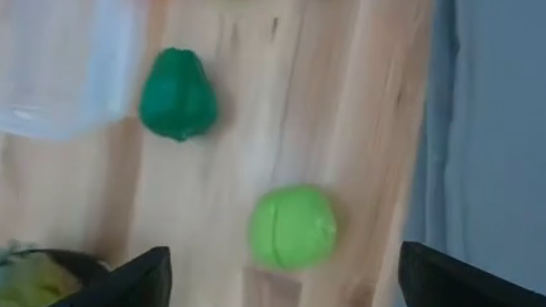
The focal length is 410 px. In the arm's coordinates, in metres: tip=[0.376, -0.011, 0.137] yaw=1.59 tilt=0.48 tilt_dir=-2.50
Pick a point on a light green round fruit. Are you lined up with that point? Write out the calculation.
Light green round fruit: at (292, 226)
Spot straight below the gripper: (328, 233)
Error right in the picture ≈ -0.019 m
Error up in the picture ≈ 0.003 m
Picture right, in the arm's axes = (cos(yaw), sin(yaw)) = (cos(1.59), sin(1.59)) = (-0.019, 1.000)
Picture up, in the arm's axes = (-sin(yaw), cos(yaw)) = (-1.000, -0.019)
Move = error right * picture right + error up * picture up = -0.019 * (-0.019, 1.000) + 0.003 * (-1.000, -0.019) = (-0.003, -0.019) m
Target = tip + move = (0.376, -0.011) + (-0.003, -0.019) = (0.373, -0.030) m
Distance to move = sqrt((-0.003)^2 + (-0.019)^2) = 0.019 m
Lined up (within 0.02 m)? 0.019 < 0.02, so yes
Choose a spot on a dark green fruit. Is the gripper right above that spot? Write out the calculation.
Dark green fruit: at (176, 94)
Spot straight below the gripper: (328, 233)
Error right in the picture ≈ -0.084 m
Error up in the picture ≈ 0.080 m
Picture right, in the arm's axes = (cos(yaw), sin(yaw)) = (cos(1.59), sin(1.59)) = (-0.019, 1.000)
Picture up, in the arm's axes = (-sin(yaw), cos(yaw)) = (-1.000, -0.019)
Move = error right * picture right + error up * picture up = -0.084 * (-0.019, 1.000) + 0.080 * (-1.000, -0.019) = (-0.078, -0.086) m
Target = tip + move = (0.376, -0.011) + (-0.078, -0.086) = (0.298, -0.097) m
Distance to move = sqrt((-0.078)^2 + (-0.086)^2) = 0.116 m
Lined up (within 0.02 m)? 0.116 >= 0.02, so no
